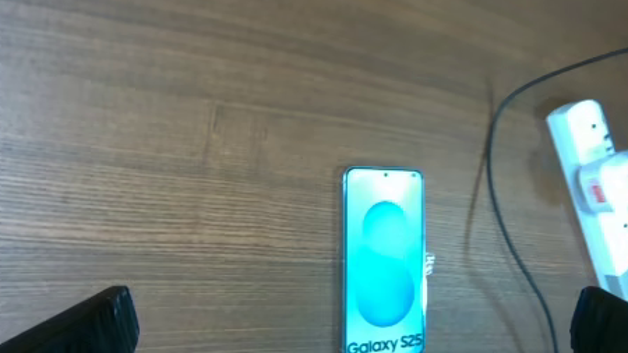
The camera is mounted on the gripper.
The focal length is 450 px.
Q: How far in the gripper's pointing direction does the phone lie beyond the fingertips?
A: 0.214m ahead.
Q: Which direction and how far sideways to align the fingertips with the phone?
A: 0.020m right or so.
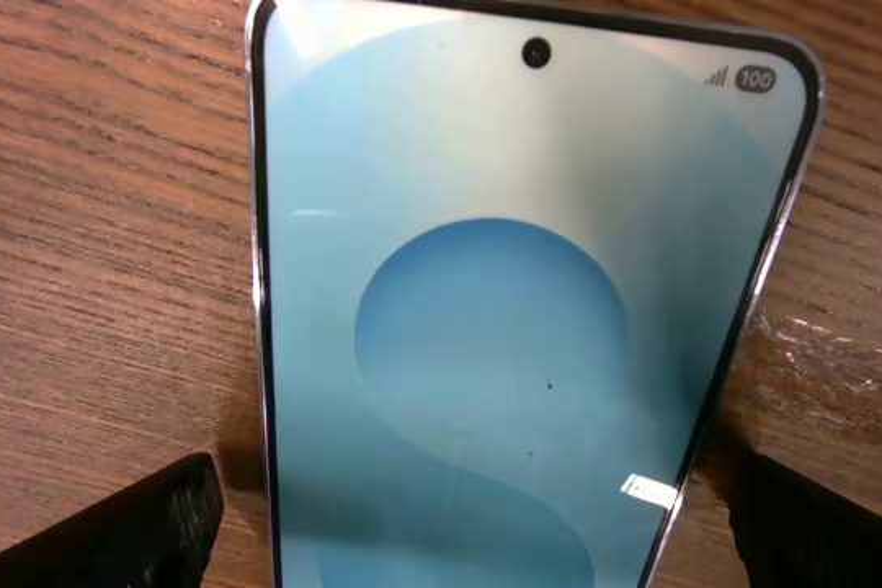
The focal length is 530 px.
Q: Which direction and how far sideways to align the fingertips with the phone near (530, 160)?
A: 0.008m right or so.
